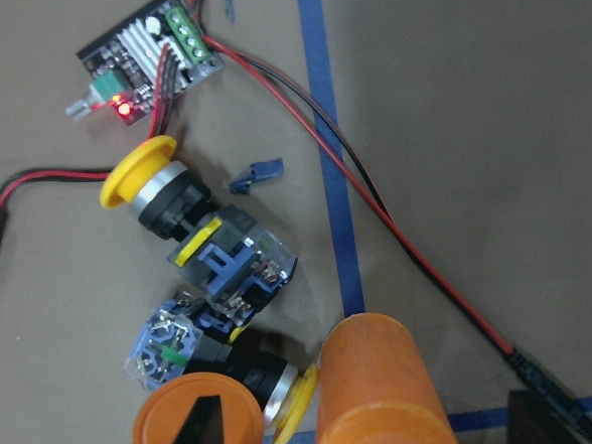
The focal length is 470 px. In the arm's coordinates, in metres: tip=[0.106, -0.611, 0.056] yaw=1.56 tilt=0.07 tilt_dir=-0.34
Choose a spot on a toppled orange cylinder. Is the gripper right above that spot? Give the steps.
Toppled orange cylinder: pixel (384, 426)
Where the gripper would land: (360, 403)
Offset right in the image: about 0.006 m
Offset up in the image: about 0.004 m
Image right, in the arm's axes = (cos(yaw), sin(yaw)) = (cos(1.56), sin(1.56)) = (0.011, 1.000)
Image up, in the arm's axes = (-sin(yaw), cos(yaw)) = (-1.000, 0.011)
Move = offset right * image right + offset up * image up = 0.006 * (0.011, 1.000) + 0.004 * (-1.000, 0.011) = (-0.004, 0.006) m
Target = tip + move = (0.106, -0.611) + (-0.004, 0.006) = (0.102, -0.605) m
Distance to move = sqrt((-0.004)^2 + 0.006^2) = 0.007 m
Lined up (within 0.02 m)? 0.007 < 0.02, so yes
